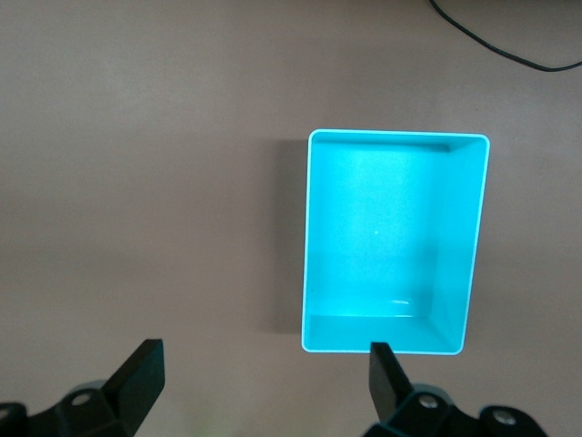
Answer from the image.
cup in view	No.
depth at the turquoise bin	58.6 cm.
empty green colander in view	No.
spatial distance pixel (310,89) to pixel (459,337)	42.6 cm.
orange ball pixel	Not in frame.
